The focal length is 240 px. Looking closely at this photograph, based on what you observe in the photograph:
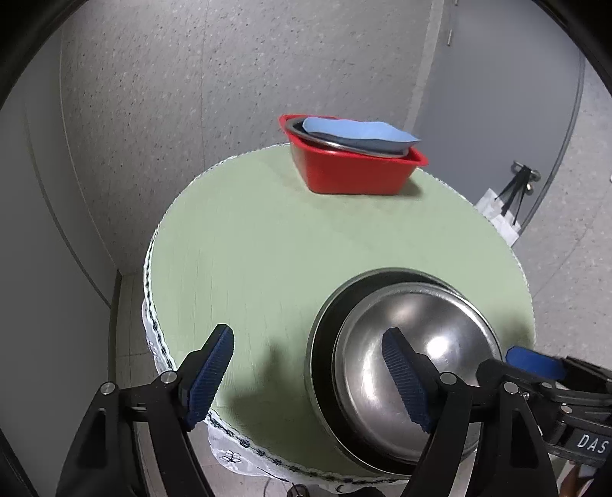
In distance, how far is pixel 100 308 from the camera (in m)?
0.914

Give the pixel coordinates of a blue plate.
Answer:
(359,133)

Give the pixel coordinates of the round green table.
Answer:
[267, 248]

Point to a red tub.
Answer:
(355, 168)
